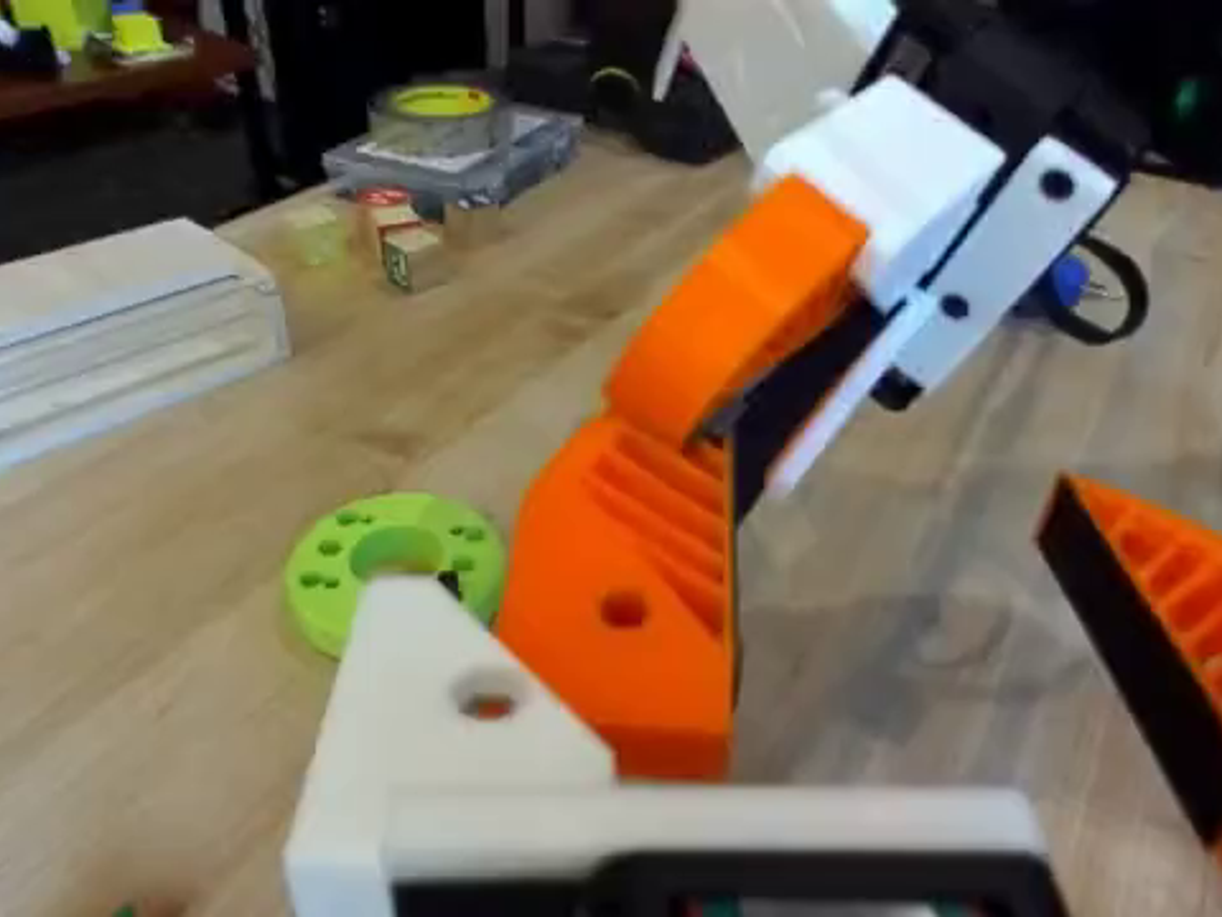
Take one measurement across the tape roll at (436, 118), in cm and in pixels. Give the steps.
Actual size: about 10.2 cm
Edge pixels: (370, 119), (502, 119)
Size in the image = 502 - 370 = 132 px
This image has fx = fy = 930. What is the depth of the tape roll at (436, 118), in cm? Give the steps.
Depth = focal length * actual size / size in the image = 930 * 10.2 / 132 = 71.9 cm
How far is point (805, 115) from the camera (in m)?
0.259
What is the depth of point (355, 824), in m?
0.095
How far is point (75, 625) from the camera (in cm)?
37.6
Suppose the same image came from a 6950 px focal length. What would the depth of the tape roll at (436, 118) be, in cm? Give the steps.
Depth = focal length * actual size / size in the image = 6950 * 10.2 / 132 = 537.0 cm
